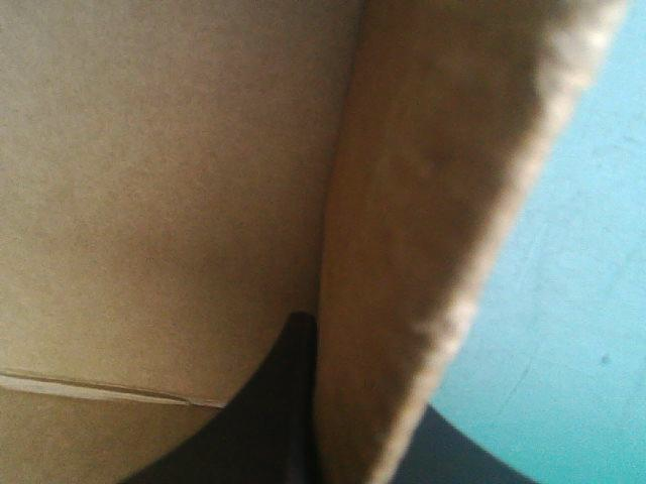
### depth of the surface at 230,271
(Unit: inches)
6.1 inches.

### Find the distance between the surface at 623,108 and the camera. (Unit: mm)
223 millimetres.

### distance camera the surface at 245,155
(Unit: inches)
5.8 inches.

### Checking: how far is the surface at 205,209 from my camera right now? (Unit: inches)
6.0 inches.

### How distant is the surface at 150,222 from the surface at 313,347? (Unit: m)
0.077 metres.

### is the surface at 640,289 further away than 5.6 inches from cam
Yes.

